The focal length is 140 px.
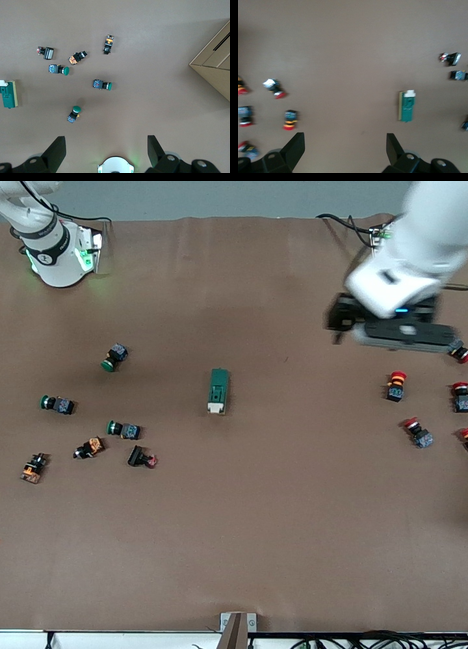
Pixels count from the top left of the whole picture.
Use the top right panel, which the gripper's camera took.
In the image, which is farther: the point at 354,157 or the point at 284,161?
the point at 354,157

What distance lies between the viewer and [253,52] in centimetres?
52.9

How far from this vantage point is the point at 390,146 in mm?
137

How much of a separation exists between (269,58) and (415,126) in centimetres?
66.2

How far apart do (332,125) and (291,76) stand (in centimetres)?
25.7

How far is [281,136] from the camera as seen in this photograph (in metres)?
0.574

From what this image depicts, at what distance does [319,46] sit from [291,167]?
1.599 feet

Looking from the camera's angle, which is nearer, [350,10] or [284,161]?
[284,161]

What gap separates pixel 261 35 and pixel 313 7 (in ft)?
0.732

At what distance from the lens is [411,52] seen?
56.9 cm

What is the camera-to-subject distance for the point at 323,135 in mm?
586

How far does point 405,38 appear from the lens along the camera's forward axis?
0.560 meters

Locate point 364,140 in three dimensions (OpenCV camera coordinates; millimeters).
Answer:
(46, 225, 600)

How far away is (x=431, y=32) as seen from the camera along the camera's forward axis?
56.4 centimetres

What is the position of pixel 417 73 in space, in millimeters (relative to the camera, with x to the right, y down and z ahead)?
(267, -58, 581)

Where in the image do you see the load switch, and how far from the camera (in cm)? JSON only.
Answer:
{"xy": [406, 106], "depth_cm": 55.9}

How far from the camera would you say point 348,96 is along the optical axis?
0.573m

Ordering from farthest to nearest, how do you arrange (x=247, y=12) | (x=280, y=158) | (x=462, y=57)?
(x=462, y=57) → (x=247, y=12) → (x=280, y=158)
